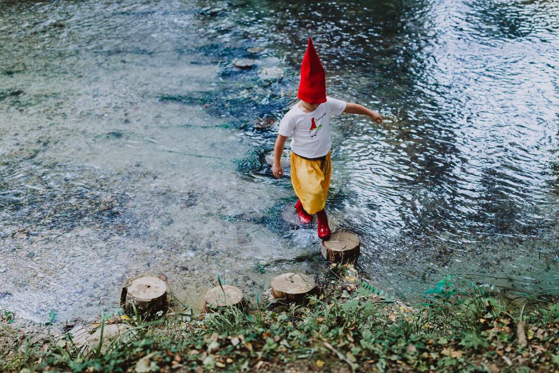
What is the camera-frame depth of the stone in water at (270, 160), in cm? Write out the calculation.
Edge pixels: (265, 160), (289, 160)
True span across the view ≈ 26.8 cm
Apparent span = 289 − 265 = 24 px
Focal length ≈ 430 px
Distance = focal length × true span / apparent span = 430 × 26.8 / 24 = 480.2 cm
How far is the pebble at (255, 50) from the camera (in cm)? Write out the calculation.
Edge pixels: (247, 51), (264, 48)
True span across the view ≈ 29.8 cm
Apparent span = √((264 − 247)² + (51 − 48)²) = 17 px
Distance = focal length × true span / apparent span = 430 × 29.8 / 17 = 753.8 cm
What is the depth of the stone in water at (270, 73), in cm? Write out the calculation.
Edge pixels: (257, 75), (283, 71)
True span across the view ≈ 39.3 cm
Apparent span = √((283 − 257)² + (75 − 71)²) = 26 px
Distance = focal length × true span / apparent span = 430 × 39.3 / 26 = 650.0 cm
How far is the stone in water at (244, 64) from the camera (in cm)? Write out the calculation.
Edge pixels: (233, 63), (255, 63)
True span across the view ≈ 34.3 cm
Apparent span = 255 − 233 = 22 px
Distance = focal length × true span / apparent span = 430 × 34.3 / 22 = 670.4 cm
